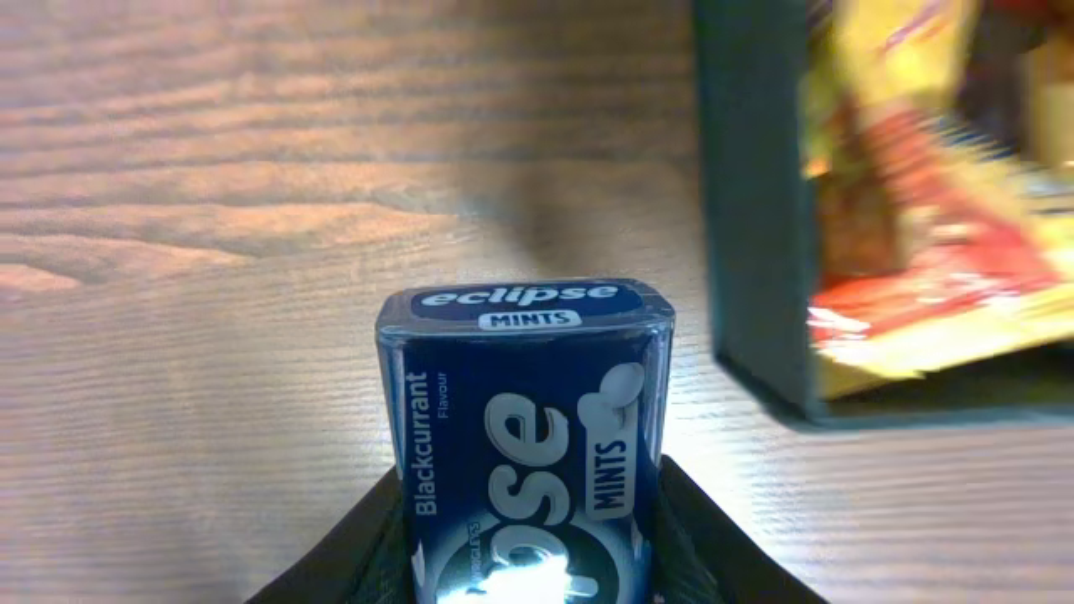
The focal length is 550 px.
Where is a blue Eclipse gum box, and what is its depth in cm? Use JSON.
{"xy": [524, 363], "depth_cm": 6.8}
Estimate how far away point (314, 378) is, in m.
0.212
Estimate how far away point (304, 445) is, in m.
0.216
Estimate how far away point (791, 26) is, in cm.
11.6
